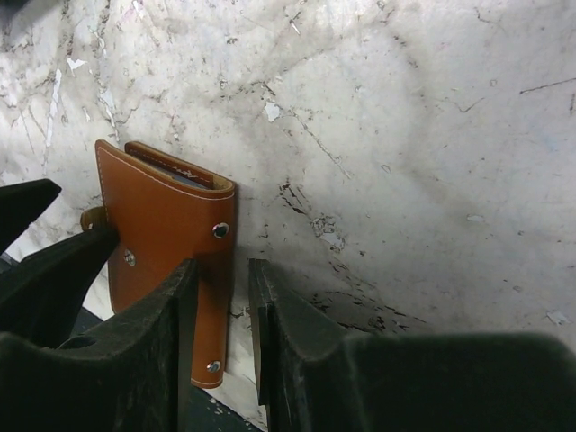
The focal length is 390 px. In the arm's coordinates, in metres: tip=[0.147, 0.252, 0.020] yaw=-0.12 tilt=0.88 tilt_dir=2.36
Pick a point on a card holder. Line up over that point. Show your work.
Card holder: pixel (167, 198)
Going straight down, the gripper lands at: (234, 262)
Gap right in the image: about -0.023 m
Gap up in the image: about 0.024 m
Image right, in the arm's axes = (cos(yaw), sin(yaw)) = (cos(-0.12), sin(-0.12)) = (0.993, -0.120)
Image up, in the arm's axes = (-sin(yaw), cos(yaw)) = (0.120, 0.993)
Move = gap right * image right + gap up * image up = -0.023 * (0.993, -0.120) + 0.024 * (0.120, 0.993) = (-0.020, 0.027) m
Target = tip + move = (0.147, 0.252) + (-0.020, 0.027) = (0.127, 0.279) m
Length of the move = sqrt((-0.020)^2 + 0.027^2) = 0.034 m
Lined up already (within 0.02 m)? 0.034 >= 0.02, so no
